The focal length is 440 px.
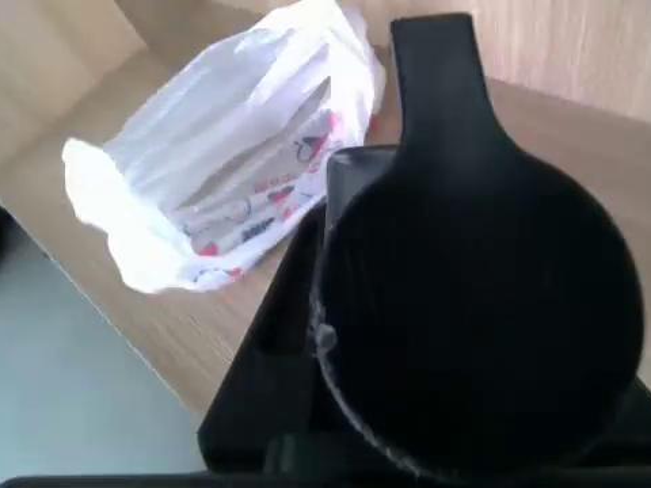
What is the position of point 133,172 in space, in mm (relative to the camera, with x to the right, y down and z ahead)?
(-212, -80, 511)

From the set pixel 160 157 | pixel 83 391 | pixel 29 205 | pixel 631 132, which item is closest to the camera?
pixel 631 132

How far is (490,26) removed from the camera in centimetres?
44.9

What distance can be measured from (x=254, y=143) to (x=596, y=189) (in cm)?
38.5

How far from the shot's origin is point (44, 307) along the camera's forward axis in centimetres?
160.2

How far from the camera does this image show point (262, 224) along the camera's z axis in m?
0.494

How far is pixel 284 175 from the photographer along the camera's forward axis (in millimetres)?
526

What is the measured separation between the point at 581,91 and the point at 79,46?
0.724 m

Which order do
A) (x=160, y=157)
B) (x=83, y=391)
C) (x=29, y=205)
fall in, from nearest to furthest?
1. (x=160, y=157)
2. (x=29, y=205)
3. (x=83, y=391)

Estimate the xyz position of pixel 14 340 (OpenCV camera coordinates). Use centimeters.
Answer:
(-102.4, 32.1, 154.6)

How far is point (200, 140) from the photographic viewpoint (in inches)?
21.09

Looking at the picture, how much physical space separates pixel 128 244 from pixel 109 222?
2.9 cm

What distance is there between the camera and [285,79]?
21.20 inches

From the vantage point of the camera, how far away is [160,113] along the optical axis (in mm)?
500

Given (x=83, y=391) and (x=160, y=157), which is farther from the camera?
(x=83, y=391)

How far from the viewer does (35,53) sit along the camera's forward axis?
691 mm

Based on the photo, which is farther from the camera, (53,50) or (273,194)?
(53,50)

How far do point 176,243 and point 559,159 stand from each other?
0.380 m

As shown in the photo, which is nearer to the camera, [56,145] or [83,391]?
[56,145]

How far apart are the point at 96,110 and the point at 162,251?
438 millimetres

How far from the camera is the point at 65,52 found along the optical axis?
0.713 metres

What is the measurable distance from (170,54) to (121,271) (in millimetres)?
417

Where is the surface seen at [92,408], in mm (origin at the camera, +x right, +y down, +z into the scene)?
(-666, 475, 1329)
